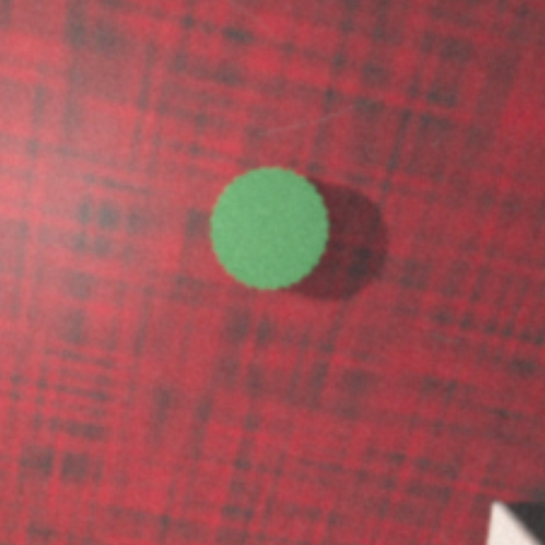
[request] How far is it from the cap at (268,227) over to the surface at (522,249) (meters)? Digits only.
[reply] 0.084
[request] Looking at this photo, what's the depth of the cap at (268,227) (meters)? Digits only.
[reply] 0.195
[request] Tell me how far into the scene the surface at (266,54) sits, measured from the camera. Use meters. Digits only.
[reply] 0.203
